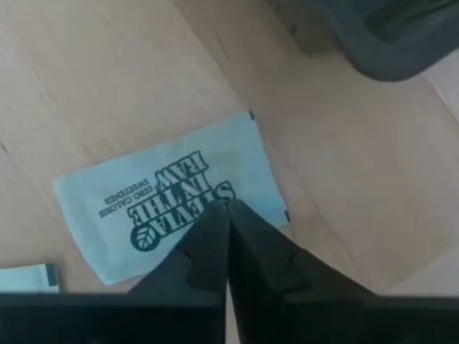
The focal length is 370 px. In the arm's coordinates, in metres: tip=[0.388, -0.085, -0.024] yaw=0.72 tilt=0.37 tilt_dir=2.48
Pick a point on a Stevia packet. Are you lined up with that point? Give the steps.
Stevia packet: pixel (167, 191)
Going straight down, the gripper lands at: (225, 226)
Offset right in the image ≈ -0.017 m
Offset up in the image ≈ 0.011 m
Image right, in the arm's axes = (cos(yaw), sin(yaw)) = (cos(0.72), sin(0.72)) = (0.752, 0.659)
Image up, in the arm's axes = (-sin(yaw), cos(yaw)) = (-0.659, 0.752)
Move = offset right × image right + offset up × image up = -0.017 × (0.752, 0.659) + 0.011 × (-0.659, 0.752) = (-0.020, -0.003) m
Target = tip + move = (0.388, -0.085) + (-0.020, -0.003) = (0.368, -0.088) m
Distance to move = √((-0.020)² + (-0.003)²) = 0.02022 m
Lined up (within 0.02 m)? 0.02022 ≥ 0.02, so no
